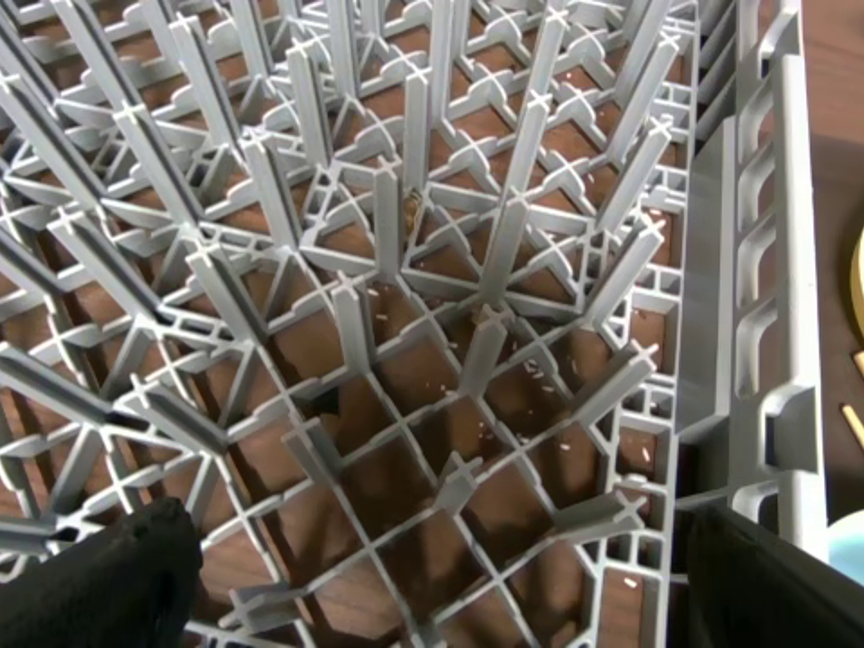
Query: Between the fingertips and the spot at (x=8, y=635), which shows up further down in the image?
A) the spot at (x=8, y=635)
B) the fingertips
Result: A
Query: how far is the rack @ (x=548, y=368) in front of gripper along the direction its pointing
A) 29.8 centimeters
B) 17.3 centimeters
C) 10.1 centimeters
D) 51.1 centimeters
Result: B
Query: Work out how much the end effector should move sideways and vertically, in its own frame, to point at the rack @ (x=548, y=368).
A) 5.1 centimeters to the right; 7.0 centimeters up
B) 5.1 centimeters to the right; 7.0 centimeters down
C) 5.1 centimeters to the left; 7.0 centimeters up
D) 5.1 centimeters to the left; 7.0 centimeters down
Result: B
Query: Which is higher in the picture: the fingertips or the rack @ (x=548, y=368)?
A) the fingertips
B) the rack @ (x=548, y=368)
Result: B
